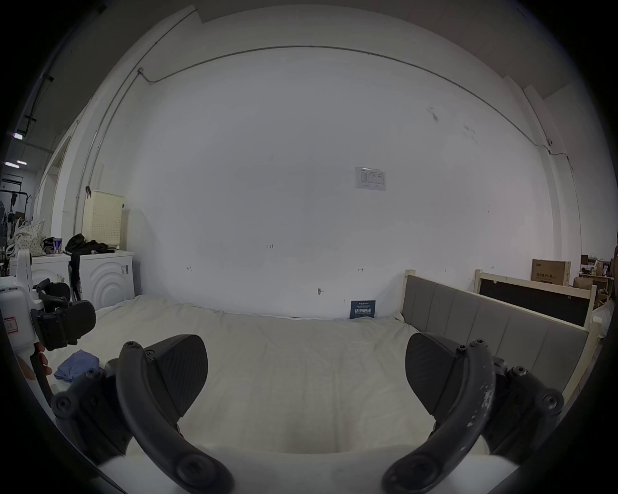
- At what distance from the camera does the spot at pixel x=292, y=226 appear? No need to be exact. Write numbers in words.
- One hundred nineteen centimetres
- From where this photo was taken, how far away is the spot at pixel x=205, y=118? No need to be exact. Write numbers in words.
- One hundred seventeen centimetres
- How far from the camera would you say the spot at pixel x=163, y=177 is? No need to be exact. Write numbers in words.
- One hundred nineteen centimetres
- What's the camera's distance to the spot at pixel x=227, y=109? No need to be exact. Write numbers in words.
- One hundred seventeen centimetres
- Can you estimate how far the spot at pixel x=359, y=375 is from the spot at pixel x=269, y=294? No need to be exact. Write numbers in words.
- Eighty centimetres
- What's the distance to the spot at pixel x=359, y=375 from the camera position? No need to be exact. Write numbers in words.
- Fifty-four centimetres
